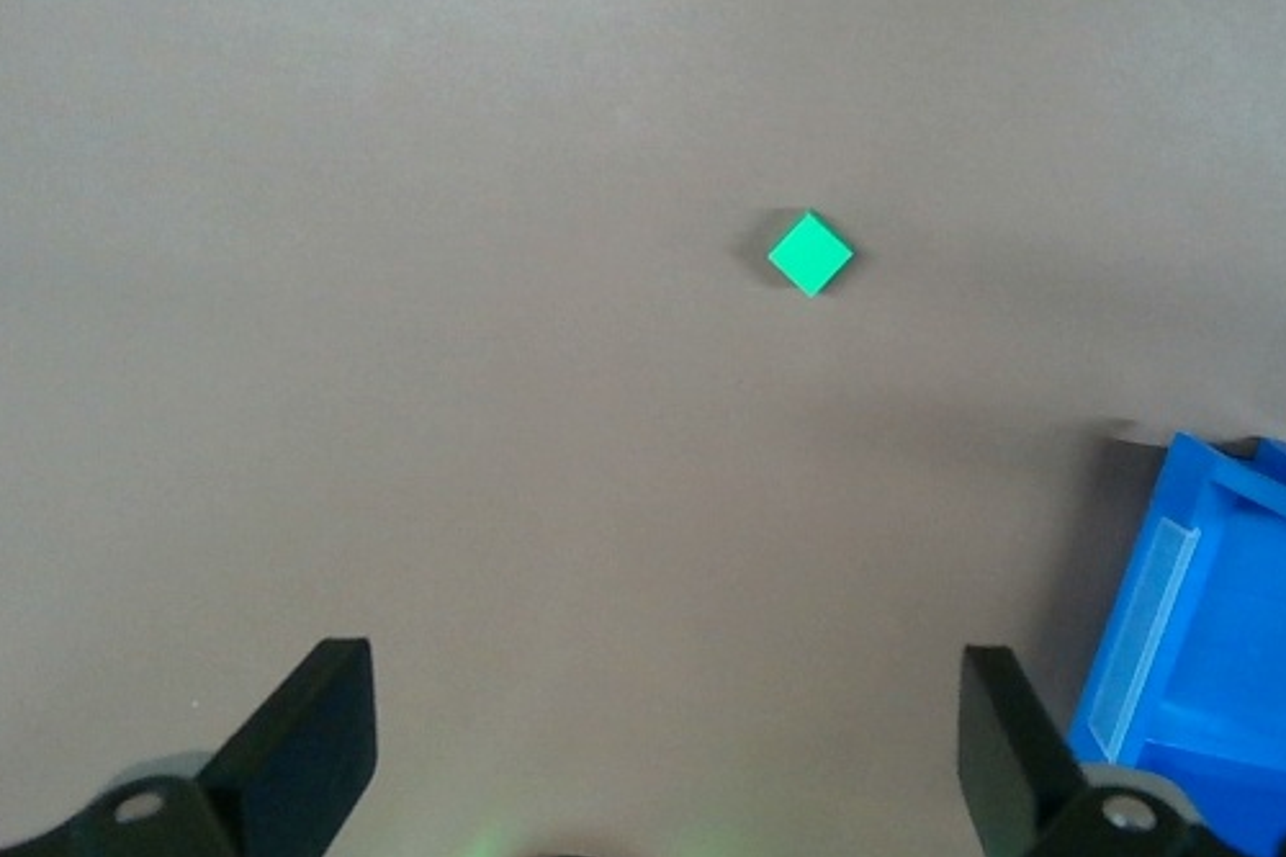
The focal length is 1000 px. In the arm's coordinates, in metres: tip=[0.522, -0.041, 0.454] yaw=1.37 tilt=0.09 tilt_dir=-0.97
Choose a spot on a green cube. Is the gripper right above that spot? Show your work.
Green cube: at (811, 250)
Where the gripper would land: (760, 322)
Error right in the image ≈ 0.032 m
Error up in the image ≈ 0.045 m
Image right, in the arm's axes = (cos(yaw), sin(yaw)) = (cos(1.37), sin(1.37)) = (0.199, 0.980)
Image up, in the arm's axes = (-sin(yaw), cos(yaw)) = (-0.980, 0.199)
Move = error right · image right + error up · image up = 0.032 · (0.199, 0.980) + 0.045 · (-0.980, 0.199) = (-0.038, 0.040) m
Goal = tip + move = (0.522, -0.041) + (-0.038, 0.040) = (0.484, -0.001) m
Length of the move = √((-0.038)² + 0.040²) = 0.055 m
Lined up (within 0.02 m)? 0.055 ≥ 0.02, so no
